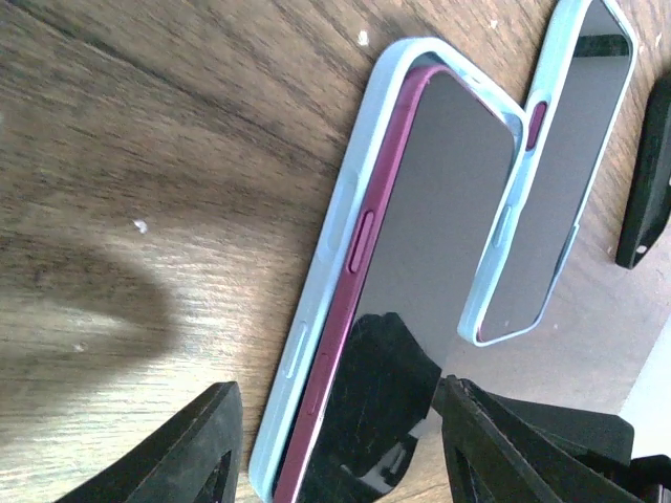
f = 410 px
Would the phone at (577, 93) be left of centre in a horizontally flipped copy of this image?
yes
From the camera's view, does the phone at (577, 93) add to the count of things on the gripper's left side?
no
